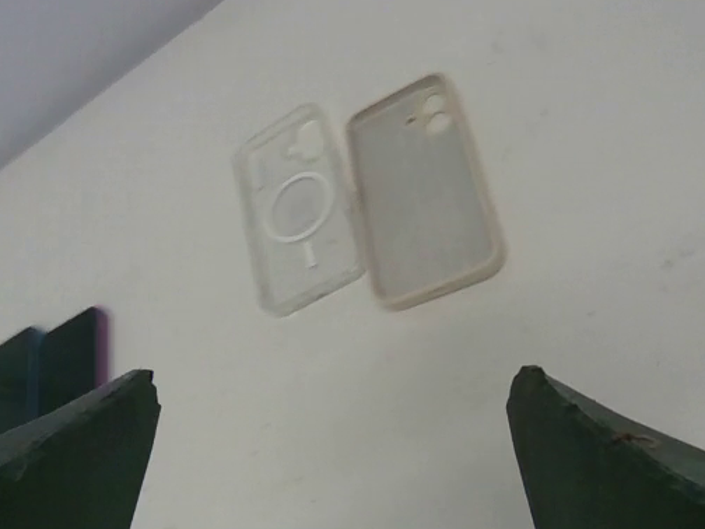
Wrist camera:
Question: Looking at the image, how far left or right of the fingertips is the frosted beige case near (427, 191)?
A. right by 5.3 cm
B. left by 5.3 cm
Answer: A. right by 5.3 cm

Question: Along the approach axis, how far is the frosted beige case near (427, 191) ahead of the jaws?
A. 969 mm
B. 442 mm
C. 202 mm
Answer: C. 202 mm

